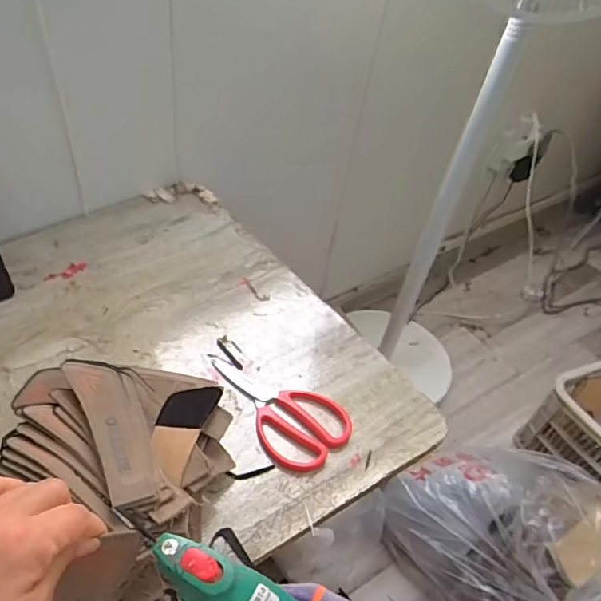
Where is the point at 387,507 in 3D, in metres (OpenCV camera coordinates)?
(0.164, 0.401, 0.986)

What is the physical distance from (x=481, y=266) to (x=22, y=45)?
60.43 inches

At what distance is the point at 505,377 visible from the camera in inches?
58.52

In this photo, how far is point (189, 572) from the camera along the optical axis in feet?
0.852

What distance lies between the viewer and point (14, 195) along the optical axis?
755mm

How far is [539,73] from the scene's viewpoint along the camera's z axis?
1908 millimetres

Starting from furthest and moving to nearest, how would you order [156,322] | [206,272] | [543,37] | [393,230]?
[543,37] > [393,230] > [206,272] > [156,322]

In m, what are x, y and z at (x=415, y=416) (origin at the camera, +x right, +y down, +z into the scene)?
(0.130, 0.140, 0.626)

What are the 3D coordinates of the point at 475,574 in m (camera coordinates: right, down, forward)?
(0.294, 0.469, 0.872)

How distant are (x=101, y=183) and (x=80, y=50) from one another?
0.592ft

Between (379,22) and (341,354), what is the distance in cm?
66.6

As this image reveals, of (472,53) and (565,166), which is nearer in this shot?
(472,53)

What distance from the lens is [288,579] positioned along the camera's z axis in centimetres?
88.2

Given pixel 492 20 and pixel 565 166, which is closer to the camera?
pixel 492 20

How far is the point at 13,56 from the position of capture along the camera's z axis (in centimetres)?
67.4

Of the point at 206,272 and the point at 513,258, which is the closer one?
the point at 206,272

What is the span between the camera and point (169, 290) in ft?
2.411

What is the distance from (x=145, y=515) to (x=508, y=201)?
5.289 feet

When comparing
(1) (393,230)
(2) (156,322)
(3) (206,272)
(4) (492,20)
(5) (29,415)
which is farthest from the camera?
(1) (393,230)

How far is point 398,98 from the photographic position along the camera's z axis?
113.9 cm

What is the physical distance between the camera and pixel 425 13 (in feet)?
3.431

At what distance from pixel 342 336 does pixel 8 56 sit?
0.546 m

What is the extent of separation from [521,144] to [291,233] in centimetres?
65.3
